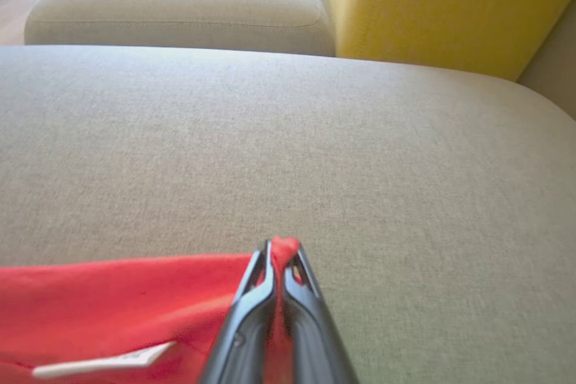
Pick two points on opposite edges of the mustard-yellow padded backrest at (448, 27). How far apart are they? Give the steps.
True size ≈ 31.9 cm
Edges: (334, 27), (551, 27)
Apparent size = 551 − 334 = 217 px
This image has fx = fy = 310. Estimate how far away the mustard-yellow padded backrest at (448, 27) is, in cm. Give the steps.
Distance = focal length × true size ÷ apparent size = 310 × 31.9 ÷ 217 = 45.6 cm
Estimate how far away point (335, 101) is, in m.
0.308
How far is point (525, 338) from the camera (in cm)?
17.2
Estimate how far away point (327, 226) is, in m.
0.207
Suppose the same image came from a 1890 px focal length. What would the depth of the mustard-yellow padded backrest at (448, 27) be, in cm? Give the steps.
Distance = focal length × true size ÷ apparent size = 1890 × 31.9 ÷ 217 = 277.8 cm
